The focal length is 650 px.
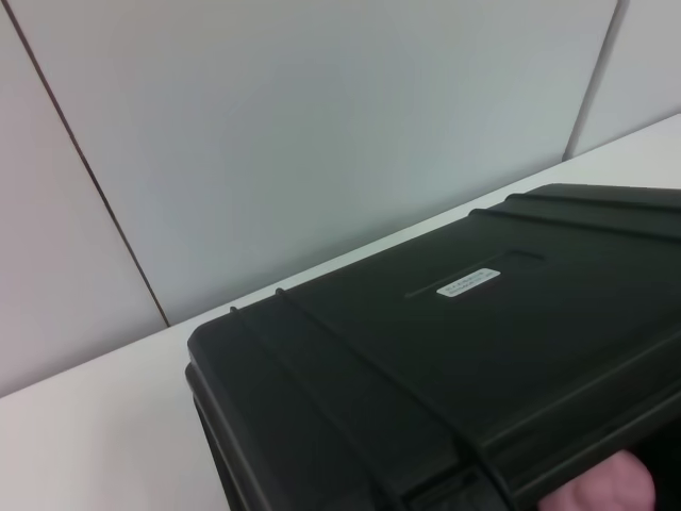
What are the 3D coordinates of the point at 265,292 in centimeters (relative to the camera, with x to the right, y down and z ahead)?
(-6.2, 2.4, 54.1)

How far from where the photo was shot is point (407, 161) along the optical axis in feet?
1.711

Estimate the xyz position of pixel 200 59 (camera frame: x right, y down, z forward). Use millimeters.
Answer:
(-80, -117, 375)

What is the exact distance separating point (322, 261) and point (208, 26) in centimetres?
24.7

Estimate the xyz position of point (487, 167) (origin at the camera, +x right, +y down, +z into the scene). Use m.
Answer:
(0.132, -0.085, 0.581)

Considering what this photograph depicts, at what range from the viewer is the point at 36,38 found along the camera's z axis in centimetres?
32.7

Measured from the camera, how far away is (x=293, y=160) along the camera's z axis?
18.24 inches

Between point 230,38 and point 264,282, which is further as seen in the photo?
point 264,282

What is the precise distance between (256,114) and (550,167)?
1.074 feet

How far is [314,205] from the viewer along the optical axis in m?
0.509

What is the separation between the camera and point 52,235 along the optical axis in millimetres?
416

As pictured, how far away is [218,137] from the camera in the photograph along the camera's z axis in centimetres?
41.9

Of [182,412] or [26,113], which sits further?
[182,412]

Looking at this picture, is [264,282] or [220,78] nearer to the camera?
[220,78]

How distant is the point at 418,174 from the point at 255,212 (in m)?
0.145

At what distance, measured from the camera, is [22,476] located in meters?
0.442

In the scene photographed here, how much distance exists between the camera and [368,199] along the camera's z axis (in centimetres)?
53.4

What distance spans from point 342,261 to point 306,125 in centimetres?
14.4

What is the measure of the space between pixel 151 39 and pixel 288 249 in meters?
0.217

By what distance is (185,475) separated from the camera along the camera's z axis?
1.445 feet

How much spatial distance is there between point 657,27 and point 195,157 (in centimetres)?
40.4
